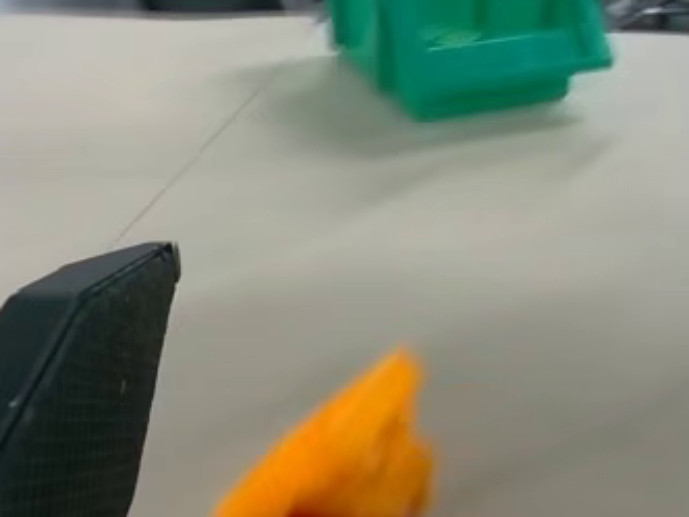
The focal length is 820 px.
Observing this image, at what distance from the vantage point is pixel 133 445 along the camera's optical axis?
0.288 feet

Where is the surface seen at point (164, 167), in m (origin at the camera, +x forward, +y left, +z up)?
(0.480, 0.103, 0.053)

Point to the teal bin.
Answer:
[461,36]

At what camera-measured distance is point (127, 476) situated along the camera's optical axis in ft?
0.282

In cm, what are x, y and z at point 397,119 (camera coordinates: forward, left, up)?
(53.2, -3.5, 9.1)

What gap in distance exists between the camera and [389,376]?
25.2cm

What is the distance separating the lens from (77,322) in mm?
74

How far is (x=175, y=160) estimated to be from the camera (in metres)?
0.486

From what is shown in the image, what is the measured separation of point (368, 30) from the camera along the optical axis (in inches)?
21.78

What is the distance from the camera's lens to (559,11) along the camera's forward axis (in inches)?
22.16

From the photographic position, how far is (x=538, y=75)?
514mm
